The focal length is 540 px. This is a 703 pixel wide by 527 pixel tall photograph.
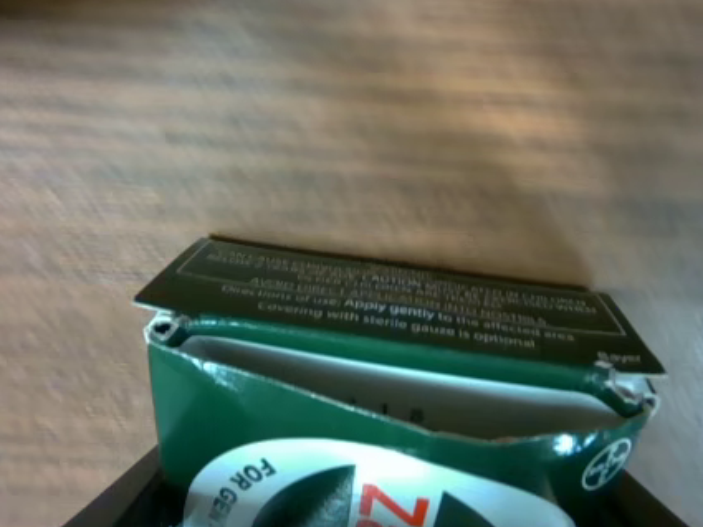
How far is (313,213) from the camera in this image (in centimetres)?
8.5

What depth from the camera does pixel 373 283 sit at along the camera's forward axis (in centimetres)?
7.8

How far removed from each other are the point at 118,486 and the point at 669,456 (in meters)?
0.096

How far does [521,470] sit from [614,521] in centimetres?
1.3

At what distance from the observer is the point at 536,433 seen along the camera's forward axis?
59mm

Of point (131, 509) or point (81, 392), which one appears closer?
point (131, 509)

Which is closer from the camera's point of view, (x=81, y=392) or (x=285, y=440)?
(x=285, y=440)

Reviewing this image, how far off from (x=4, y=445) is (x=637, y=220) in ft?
0.438

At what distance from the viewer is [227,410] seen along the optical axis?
6.4cm

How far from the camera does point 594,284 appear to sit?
0.278 feet

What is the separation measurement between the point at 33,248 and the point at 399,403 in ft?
0.235

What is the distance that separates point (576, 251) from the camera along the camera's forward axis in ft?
0.271

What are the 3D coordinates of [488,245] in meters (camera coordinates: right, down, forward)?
(0.022, -0.003, 0.084)

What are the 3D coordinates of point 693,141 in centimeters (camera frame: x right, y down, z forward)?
(4.8, -1.7, 7.3)

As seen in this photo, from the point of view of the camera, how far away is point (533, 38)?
0.070 meters

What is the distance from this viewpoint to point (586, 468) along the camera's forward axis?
0.061 m

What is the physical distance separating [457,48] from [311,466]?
0.057 meters

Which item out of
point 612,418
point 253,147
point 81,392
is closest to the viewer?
point 612,418

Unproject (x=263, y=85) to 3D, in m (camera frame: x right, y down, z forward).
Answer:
(-0.012, -0.025, 0.077)

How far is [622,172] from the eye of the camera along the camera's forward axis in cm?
7.6

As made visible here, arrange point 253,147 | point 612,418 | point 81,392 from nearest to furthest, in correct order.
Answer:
point 612,418
point 253,147
point 81,392

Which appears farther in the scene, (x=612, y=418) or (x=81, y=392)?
(x=81, y=392)

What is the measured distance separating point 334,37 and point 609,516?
70 millimetres
